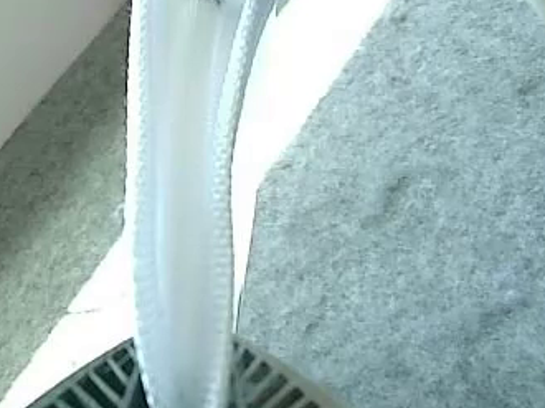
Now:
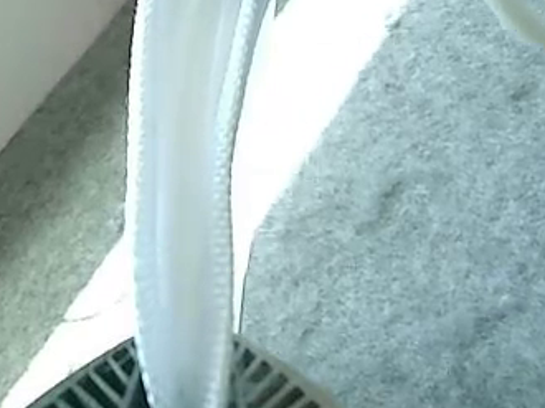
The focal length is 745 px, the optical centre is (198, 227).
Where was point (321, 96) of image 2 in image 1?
[326, 90]
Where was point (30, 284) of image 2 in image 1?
[34, 277]
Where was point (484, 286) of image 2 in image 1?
[490, 281]
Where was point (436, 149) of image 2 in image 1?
[442, 143]
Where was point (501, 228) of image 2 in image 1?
[507, 223]
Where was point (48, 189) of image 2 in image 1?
[52, 181]
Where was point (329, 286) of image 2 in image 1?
[334, 280]
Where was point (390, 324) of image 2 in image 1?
[395, 318]
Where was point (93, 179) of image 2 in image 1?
[97, 171]
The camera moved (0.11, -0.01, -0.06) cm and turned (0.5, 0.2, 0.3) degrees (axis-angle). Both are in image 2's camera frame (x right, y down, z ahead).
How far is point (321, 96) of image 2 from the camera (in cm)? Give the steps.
In image 1: (326, 90)
Lens distortion: small
Corrected for the turn = (326, 90) rotated by (-0.5, -0.2, -0.3) degrees = (322, 96)
Disparity in x = 322 - 321 = 1 px, too small to triangulate
Estimated depth ≈ 41.2 cm
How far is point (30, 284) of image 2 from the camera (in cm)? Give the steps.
In image 1: (34, 277)
Lens distortion: small
Corrected for the turn = (34, 277) rotated by (-0.5, -0.2, -0.3) degrees = (31, 284)
Disparity in x = 31 - 30 = 1 px, too small to triangulate
Estimated depth ≈ 43.1 cm
